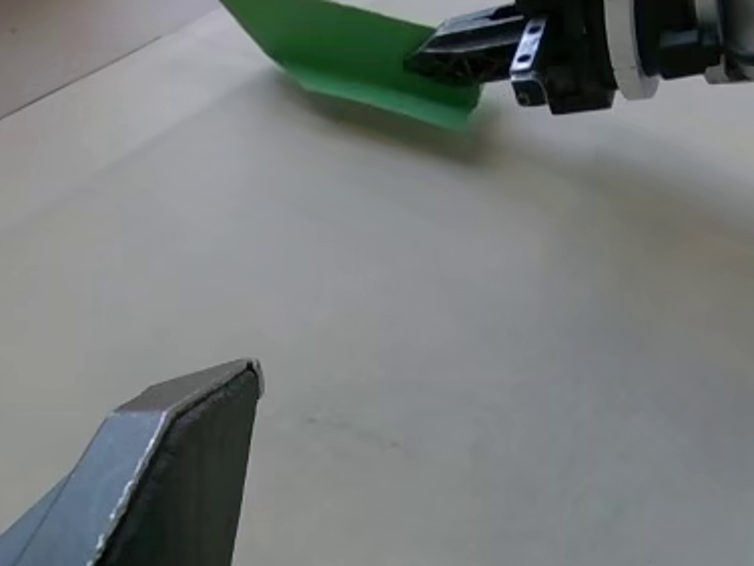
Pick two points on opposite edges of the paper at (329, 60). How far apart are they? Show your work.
Physical size ≈ 4.1 cm
Endpoints: (321, 91), (345, 6)
Size in the image = √((345 - 321)² + (91 - 6)²) = 88 px
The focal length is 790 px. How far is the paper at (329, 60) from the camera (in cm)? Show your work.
Distance from the camera = focal length · physical size / size in the image = 790 · 4.1 / 88 = 36.8 cm
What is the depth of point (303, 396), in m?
0.251
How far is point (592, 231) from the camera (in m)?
0.341
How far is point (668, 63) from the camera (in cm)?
33.2
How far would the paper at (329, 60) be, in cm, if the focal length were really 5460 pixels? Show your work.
Distance from the camera = focal length · physical size / size in the image = 5460 · 4.1 / 88 = 254.4 cm
